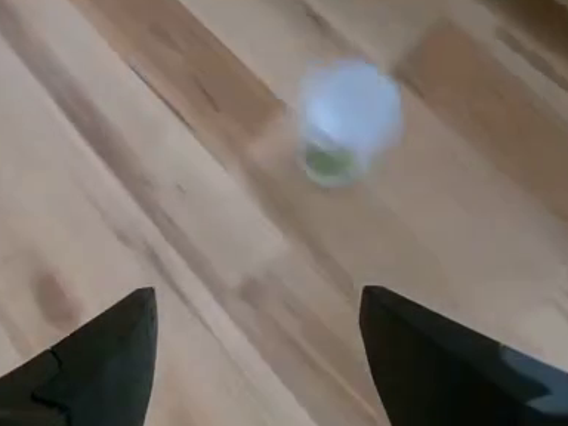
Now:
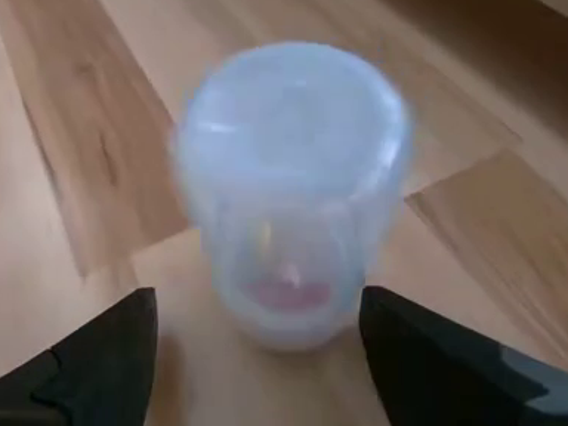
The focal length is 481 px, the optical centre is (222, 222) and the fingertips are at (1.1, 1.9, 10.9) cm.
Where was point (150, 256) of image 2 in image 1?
[258, 148]
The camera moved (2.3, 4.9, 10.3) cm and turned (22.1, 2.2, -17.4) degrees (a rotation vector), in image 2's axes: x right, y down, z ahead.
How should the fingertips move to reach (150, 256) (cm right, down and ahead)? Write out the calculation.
Match in image 1: (258, 148)
Lens distortion: small
Without the rotation = (258, 148) rotated by (-22.1, -2.2, 17.4) degrees = (232, 345)
Parallax in y = 345 - 256 = 89 px
Pixels from centre = 345 - 222 = 123 px
Depth = (focal length · move down - pixels from centre · move ahead) / parallax = (481 · 4.9 - 123 · 10.3) / 89 = (2356.9 - 1266.9) / 89 = 1090 / 89 = 12.2 cm
Right of the camera = (x - centre x) · depth / focal length = (150 - 222) · 12.2 / 481 = -1.8 cm
Down from the camera = (y - centre y) · depth / focal length = (256 - 222) · 12.2 / 481 = 0.9 cm
From the fingertips = (right, down, depth) - fingertips = (-1.8, 0.9, 12.2) - (1.1, 1.9, 10.9) = (-2.9, -1.0, 1.3) cm
Between the fingers? no
